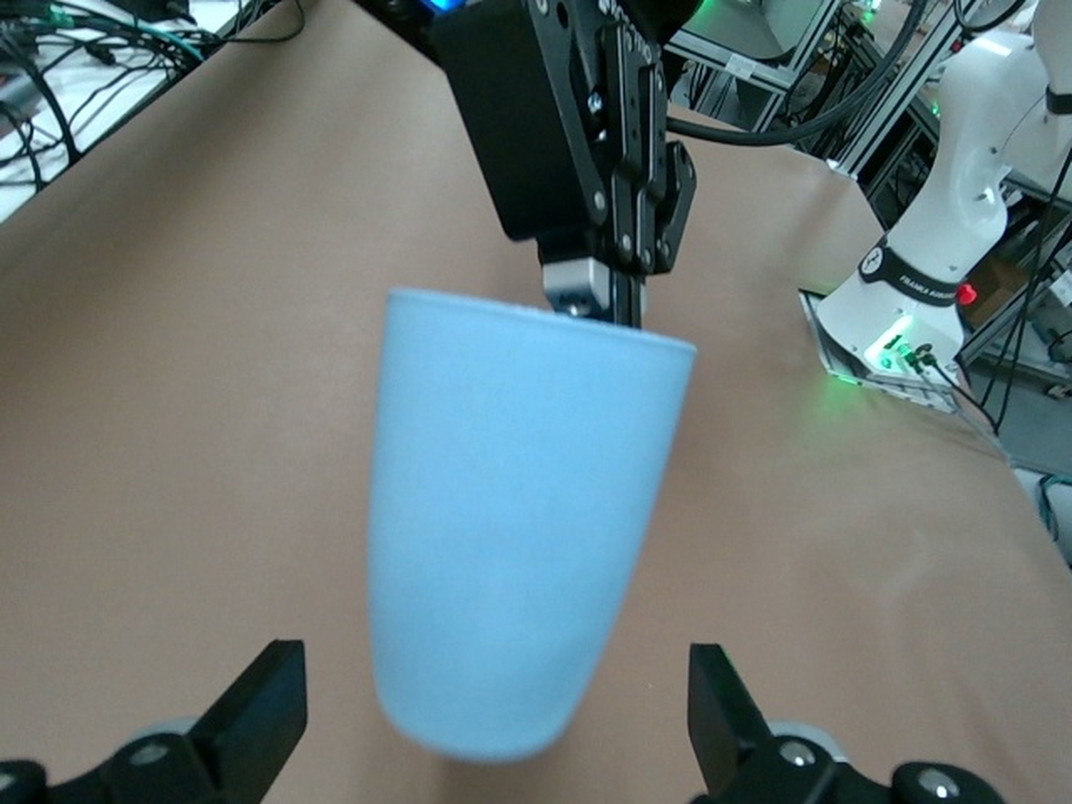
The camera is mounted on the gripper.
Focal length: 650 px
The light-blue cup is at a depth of 8 inches.
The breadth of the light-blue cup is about 4 inches.
